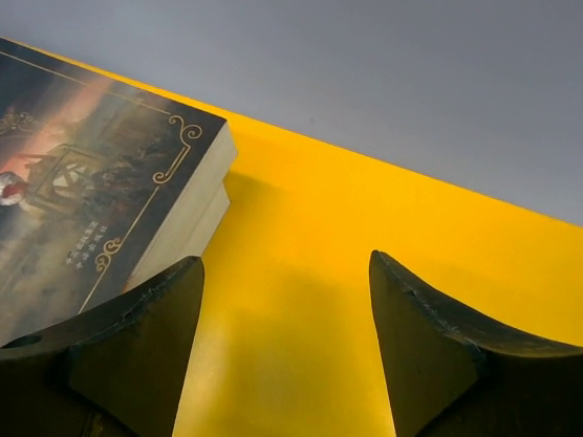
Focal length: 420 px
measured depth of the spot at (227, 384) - 0.179 metres
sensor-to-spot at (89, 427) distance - 0.072 metres
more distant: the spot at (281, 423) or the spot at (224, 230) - the spot at (224, 230)
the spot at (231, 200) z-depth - 0.217 metres
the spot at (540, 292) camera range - 0.194 metres
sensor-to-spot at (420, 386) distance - 0.088 metres
